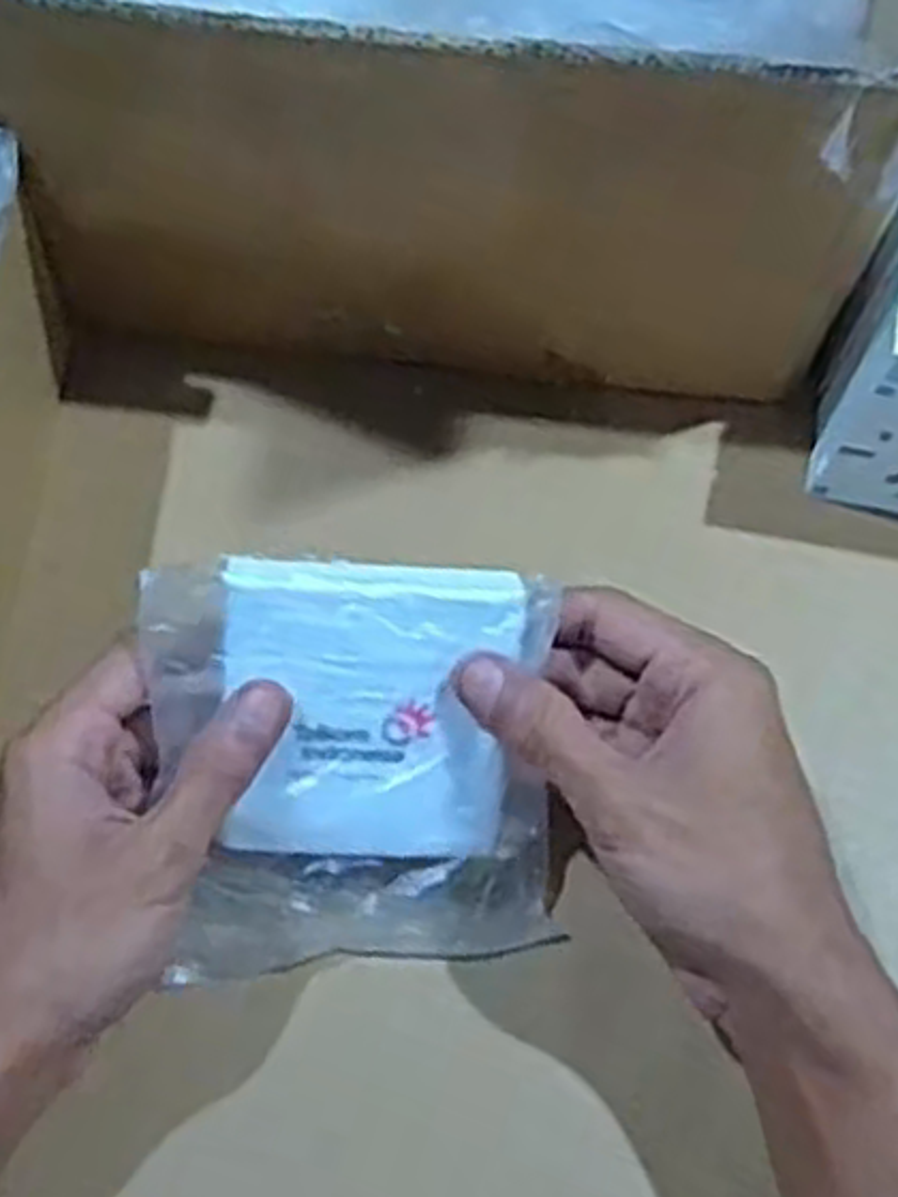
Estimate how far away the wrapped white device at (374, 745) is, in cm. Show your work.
Edge pixels: (135, 625), (556, 625)
Real size ≈ 12.6 cm
Size in pixels = 556 − 135 = 421 px
Focal length ≈ 1390 px
Distance from the camera = focal length × real size / size in pixels = 1390 × 12.6 / 421 = 41.6 cm
